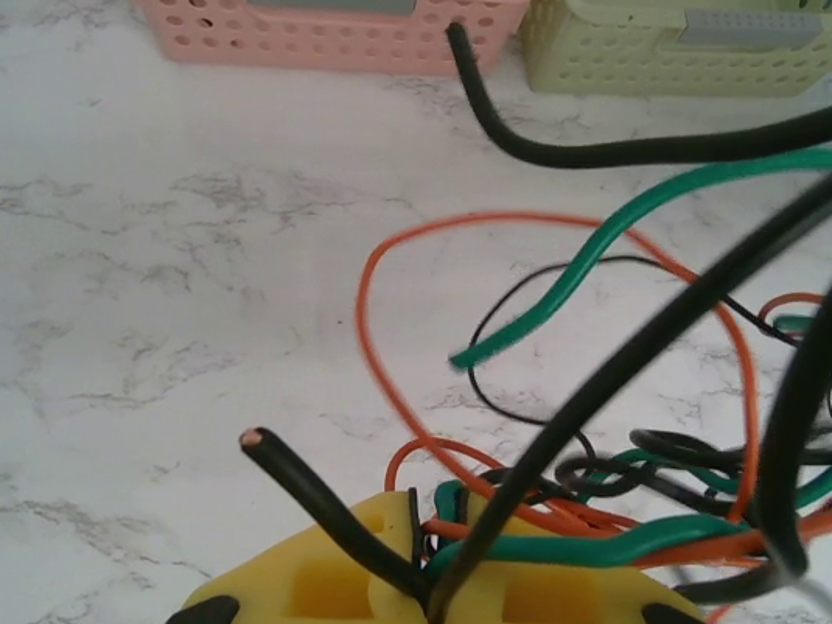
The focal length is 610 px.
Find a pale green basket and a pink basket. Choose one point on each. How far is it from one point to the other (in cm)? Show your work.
Pale green basket: pixel (739, 36), depth ≈ 31.5 cm
Pink basket: pixel (204, 21), depth ≈ 31.8 cm
Difference in the image plane ≈ 28.2 cm
Depth difference = 31.8 − 31.5 = 0.3 cm
Distance = √(difference in the image plane² + depth difference²) = √(28.2² + 0.3²) = 28.2 cm
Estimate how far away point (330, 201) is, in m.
0.34
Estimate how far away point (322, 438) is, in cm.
31.5
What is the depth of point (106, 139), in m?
0.33
